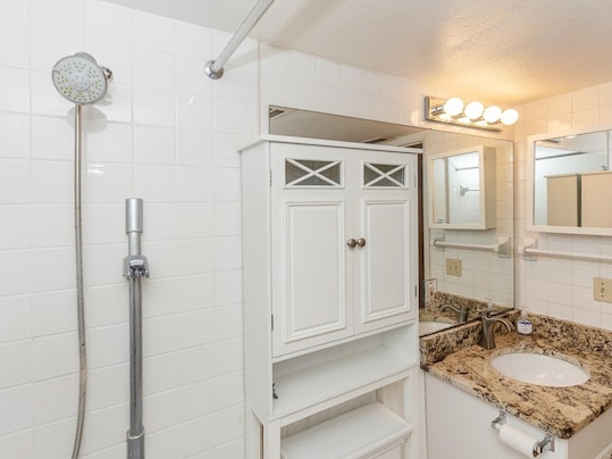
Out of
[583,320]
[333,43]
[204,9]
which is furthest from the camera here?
[583,320]

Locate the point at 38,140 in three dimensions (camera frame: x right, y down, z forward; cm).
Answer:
(-73, -24, 94)

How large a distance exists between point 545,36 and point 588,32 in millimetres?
129

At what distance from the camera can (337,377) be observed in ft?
4.35

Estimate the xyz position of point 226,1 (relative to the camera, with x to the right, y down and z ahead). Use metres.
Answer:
(-0.23, -0.67, 1.02)

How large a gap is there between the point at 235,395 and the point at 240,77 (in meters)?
1.13

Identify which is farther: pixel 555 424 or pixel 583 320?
pixel 583 320

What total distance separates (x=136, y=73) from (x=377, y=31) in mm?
796

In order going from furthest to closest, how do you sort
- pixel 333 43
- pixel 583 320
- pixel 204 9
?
pixel 583 320, pixel 333 43, pixel 204 9

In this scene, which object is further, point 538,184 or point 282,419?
point 538,184

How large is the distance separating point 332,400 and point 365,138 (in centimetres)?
105

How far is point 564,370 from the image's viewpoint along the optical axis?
1580 millimetres

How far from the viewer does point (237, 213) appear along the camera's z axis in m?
1.24

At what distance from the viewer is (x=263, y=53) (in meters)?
1.27

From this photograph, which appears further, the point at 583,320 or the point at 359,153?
the point at 583,320

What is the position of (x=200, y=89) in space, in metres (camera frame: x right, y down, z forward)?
(-0.35, -0.47, 1.16)

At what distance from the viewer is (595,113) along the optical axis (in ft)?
5.47

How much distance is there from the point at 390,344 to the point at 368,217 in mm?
645

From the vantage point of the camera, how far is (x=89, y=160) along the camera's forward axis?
39.5 inches

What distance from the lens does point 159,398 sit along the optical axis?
43.9 inches

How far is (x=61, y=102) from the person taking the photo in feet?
3.17

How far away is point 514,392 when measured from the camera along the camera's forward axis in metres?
1.27

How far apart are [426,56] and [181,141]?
0.99 m
